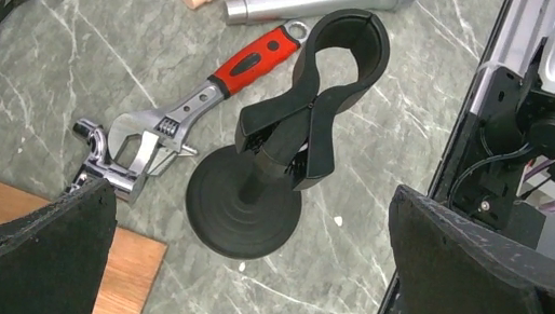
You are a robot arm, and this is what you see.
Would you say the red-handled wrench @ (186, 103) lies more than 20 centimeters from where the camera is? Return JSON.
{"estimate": true}

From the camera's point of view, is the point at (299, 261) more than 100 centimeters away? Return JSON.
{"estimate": false}

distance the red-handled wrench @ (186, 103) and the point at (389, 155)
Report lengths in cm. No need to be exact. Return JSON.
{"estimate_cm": 22}

